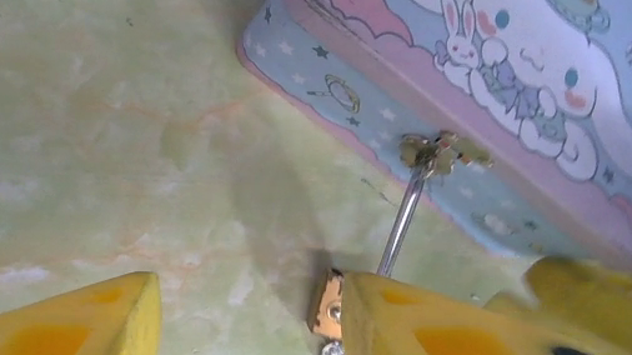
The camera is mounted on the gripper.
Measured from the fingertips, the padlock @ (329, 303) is 12.7 centimeters away.
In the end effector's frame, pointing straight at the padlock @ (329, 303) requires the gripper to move down.
